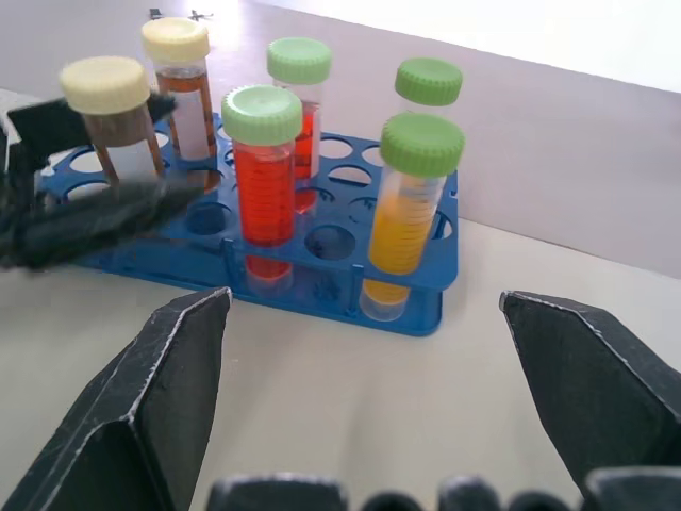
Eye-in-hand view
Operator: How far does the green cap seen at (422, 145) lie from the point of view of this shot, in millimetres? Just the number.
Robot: 171
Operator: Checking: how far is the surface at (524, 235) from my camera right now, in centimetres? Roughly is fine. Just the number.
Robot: 32
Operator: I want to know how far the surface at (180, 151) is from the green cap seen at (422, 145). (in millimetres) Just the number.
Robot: 171
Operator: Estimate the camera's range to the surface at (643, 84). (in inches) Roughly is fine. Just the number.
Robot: 23
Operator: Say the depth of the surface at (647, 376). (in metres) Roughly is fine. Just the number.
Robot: 0.06
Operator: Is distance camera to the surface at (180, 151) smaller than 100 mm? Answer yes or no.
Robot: no
